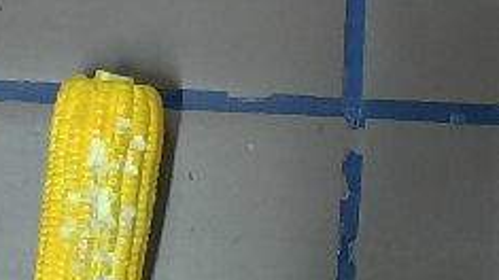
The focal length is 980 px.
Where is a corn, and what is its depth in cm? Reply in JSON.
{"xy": [109, 117], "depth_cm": 44.4}
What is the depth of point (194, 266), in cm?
49.5
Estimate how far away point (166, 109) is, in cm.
48.6
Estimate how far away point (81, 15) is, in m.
0.479
